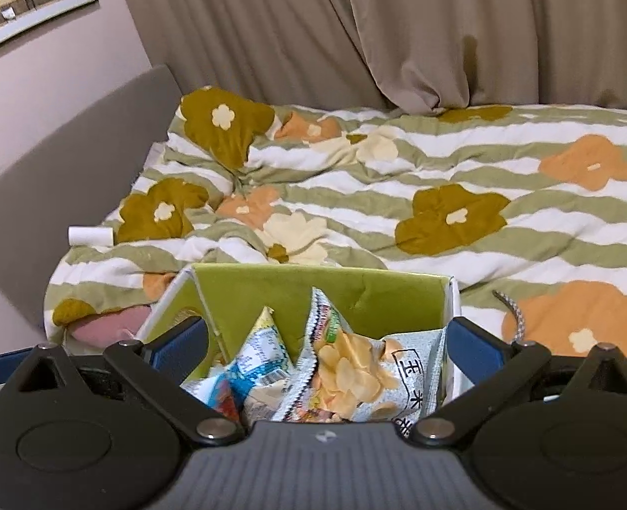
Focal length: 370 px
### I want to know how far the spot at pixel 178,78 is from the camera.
Approximately 1413 mm.

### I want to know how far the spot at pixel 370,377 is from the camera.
Approximately 217 mm.

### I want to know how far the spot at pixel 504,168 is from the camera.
Approximately 800 mm.

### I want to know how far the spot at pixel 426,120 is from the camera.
Approximately 1016 mm.

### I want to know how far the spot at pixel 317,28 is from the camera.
Approximately 1130 mm.

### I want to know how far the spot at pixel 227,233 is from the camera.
Approximately 836 mm.

